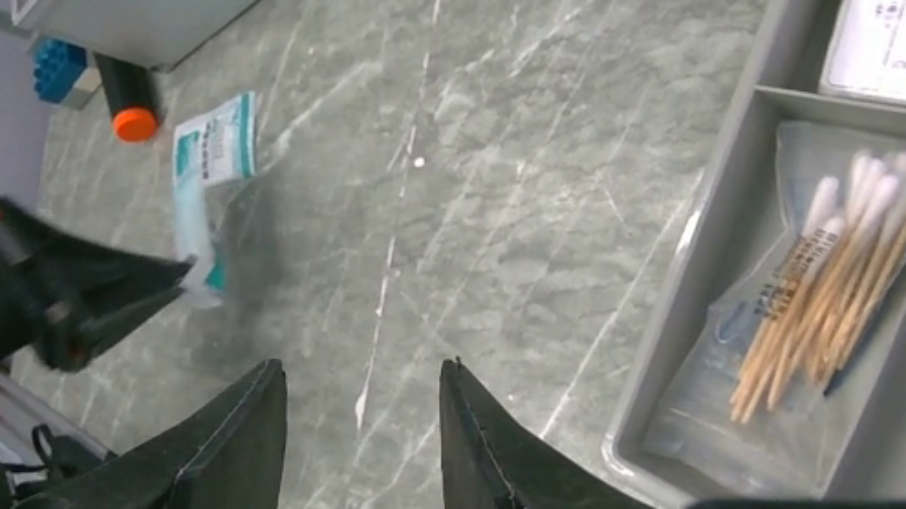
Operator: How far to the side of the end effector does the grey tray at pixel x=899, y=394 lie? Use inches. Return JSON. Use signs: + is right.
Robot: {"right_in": 6.9}
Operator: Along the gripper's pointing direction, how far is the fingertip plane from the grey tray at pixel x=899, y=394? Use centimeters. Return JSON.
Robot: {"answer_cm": 4.4}
